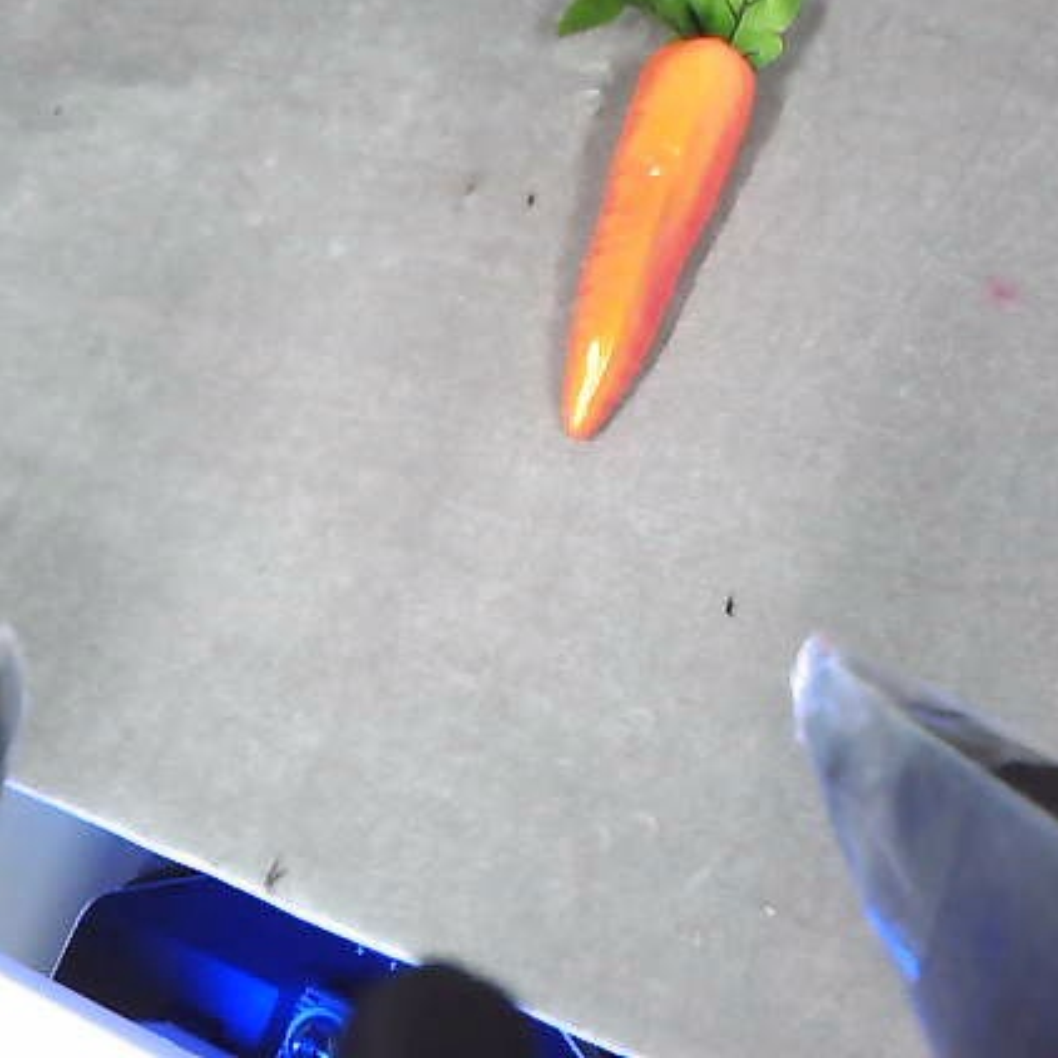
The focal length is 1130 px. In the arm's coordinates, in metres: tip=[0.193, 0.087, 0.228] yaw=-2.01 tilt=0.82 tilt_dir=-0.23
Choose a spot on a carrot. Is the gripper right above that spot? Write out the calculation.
Carrot: at (735, 6)
Spot straight below the gripper: (572, 853)
Offset right in the image ≈ 0.072 m
Offset up in the image ≈ 0.272 m
Image right, in the arm's axes = (cos(yaw), sin(yaw)) = (cos(-2.01), sin(-2.01)) = (-0.425, -0.905)
Image up, in the arm's axes = (-sin(yaw), cos(yaw)) = (0.905, -0.425)
Move = offset right × image right + offset up × image up = 0.072 × (-0.425, -0.905) + 0.272 × (0.905, -0.425) = (0.216, -0.181) m
New position = tip + move = (0.193, 0.087) + (0.216, -0.181) = (0.409, -0.094) m
Distance to move = √(0.216² + (-0.181)²) = 0.282 m
Lined up (within 0.02 m)? 0.282 ≥ 0.02, so no
